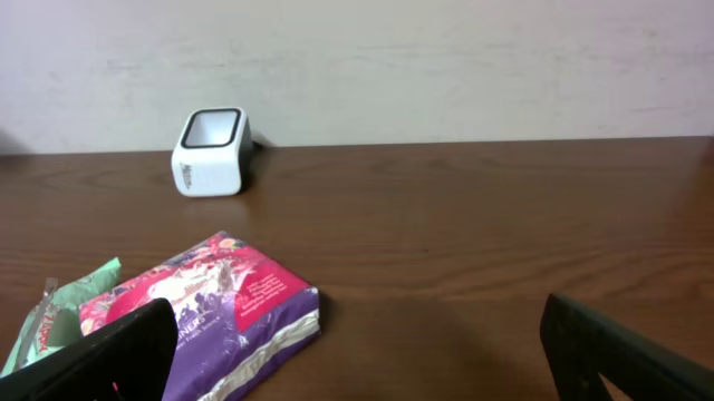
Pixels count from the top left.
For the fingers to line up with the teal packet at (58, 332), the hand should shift 20.6 cm to the left.
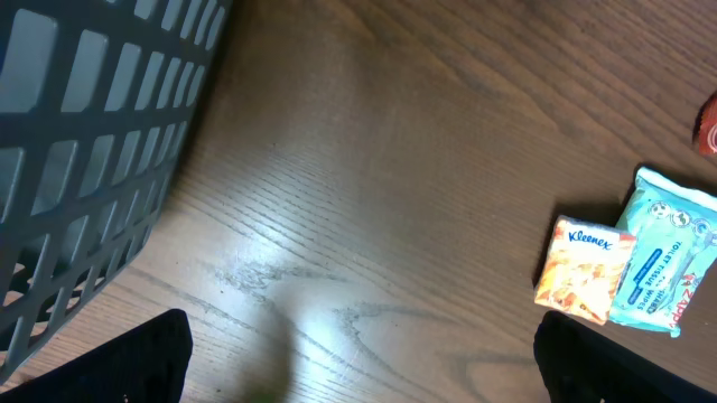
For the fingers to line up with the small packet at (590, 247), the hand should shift 17.9 cm to the right.
